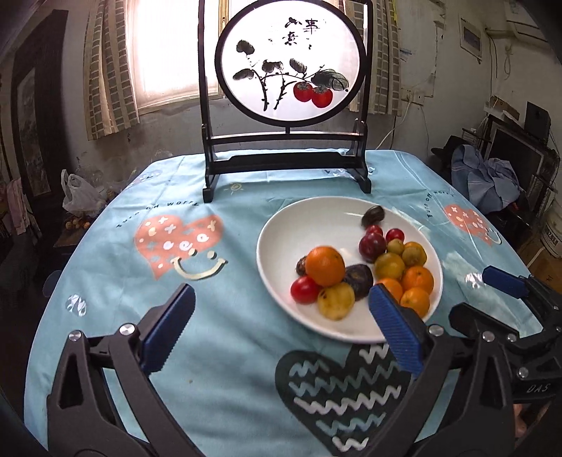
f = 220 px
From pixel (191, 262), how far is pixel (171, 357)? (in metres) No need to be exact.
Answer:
0.14m
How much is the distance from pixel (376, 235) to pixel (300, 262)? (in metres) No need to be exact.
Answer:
0.11m
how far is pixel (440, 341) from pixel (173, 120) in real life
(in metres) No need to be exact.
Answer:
1.19m
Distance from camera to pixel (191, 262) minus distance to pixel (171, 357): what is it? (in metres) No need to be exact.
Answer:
0.11m
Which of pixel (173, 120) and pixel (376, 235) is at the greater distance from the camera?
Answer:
Pixel (173, 120)
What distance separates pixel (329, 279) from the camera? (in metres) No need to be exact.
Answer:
0.21m
